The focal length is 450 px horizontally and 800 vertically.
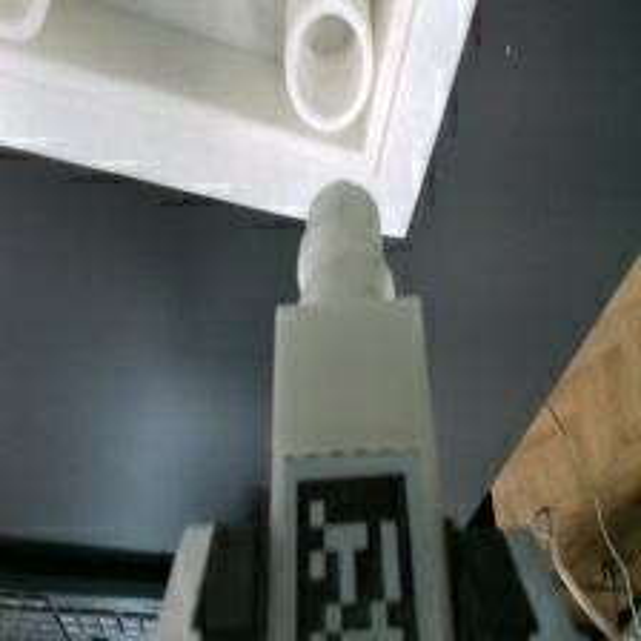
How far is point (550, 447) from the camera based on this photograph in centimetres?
203.7

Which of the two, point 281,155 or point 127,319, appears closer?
point 281,155

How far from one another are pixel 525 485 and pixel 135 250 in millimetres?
2249

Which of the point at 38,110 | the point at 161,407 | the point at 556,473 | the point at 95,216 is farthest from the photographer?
the point at 556,473

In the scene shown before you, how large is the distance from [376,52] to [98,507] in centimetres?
33.6

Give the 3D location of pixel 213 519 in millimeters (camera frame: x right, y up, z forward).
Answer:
(-100, -103, 405)

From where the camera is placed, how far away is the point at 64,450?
34.3 cm

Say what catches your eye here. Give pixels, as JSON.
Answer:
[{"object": "leg", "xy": [350, 373]}]

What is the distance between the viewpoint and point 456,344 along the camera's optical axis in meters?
0.297

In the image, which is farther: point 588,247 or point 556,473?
point 556,473

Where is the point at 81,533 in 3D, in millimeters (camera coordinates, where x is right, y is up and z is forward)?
(-219, -110, 408)

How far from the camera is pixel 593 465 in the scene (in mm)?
2118

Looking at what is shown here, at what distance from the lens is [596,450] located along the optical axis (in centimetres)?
205.9

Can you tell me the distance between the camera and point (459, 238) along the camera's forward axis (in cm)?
25.3

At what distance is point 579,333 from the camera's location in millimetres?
296

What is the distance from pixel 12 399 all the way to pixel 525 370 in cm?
35.2

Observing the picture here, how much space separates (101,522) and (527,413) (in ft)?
1.177

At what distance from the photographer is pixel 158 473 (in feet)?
1.192
